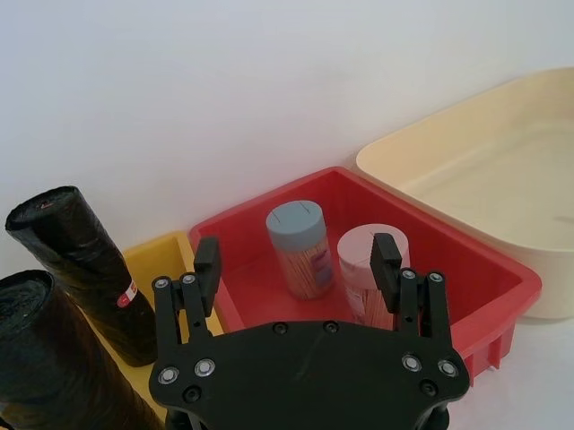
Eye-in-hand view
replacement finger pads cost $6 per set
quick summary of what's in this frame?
A black gripper is in front of a red bin holding two toothpick containers, with a yellow bin holding black rolls on the left and an empty cream tub on the right.
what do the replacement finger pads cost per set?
They cost $6 per set.
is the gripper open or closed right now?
The gripper is open.
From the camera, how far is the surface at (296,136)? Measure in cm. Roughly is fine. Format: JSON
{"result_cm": 40}
